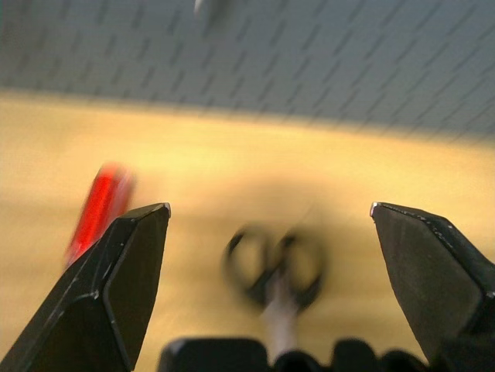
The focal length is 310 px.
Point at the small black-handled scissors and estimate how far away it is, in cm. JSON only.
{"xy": [277, 257], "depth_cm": 20.7}
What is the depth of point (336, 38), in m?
0.26
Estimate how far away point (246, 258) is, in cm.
20.4
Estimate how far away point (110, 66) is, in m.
0.29
